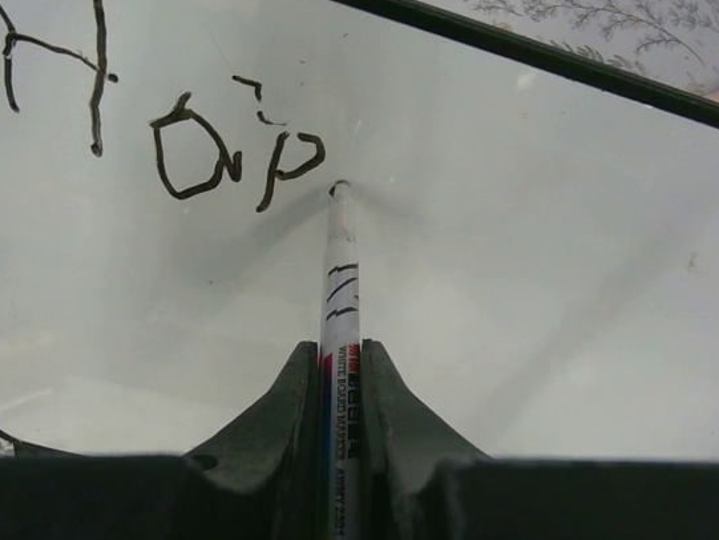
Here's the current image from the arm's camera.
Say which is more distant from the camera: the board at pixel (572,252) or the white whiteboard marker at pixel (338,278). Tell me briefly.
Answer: The board is deeper.
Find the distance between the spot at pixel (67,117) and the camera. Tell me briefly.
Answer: About 17.7 centimeters from the camera.
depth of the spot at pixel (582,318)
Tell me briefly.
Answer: I'd estimate 21.9 centimeters.
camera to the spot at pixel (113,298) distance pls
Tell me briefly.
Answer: Estimated at 23.0 centimeters.
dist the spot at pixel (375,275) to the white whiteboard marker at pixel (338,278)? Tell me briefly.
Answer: 7.2 centimeters
